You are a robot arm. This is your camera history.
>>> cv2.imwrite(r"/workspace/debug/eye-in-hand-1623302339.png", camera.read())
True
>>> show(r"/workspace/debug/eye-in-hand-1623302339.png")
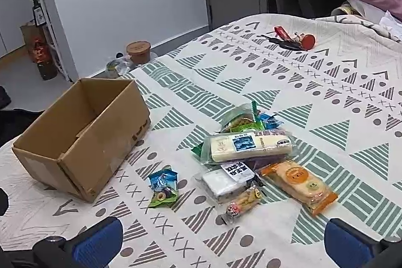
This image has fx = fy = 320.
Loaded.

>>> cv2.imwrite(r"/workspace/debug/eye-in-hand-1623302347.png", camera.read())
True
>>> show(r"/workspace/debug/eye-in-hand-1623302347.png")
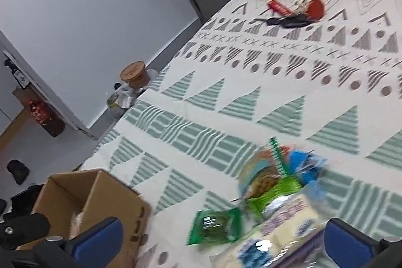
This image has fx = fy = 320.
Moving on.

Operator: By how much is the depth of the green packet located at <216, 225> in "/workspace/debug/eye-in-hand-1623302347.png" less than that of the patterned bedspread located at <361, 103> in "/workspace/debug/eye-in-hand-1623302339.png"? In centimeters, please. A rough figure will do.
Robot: 22 centimeters
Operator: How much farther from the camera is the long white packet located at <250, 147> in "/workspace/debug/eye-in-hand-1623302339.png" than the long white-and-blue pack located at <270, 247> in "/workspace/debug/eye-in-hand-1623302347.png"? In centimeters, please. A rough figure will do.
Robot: 16 centimeters
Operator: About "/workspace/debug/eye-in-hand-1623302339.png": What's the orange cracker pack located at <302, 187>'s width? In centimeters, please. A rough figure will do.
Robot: About 4 centimeters
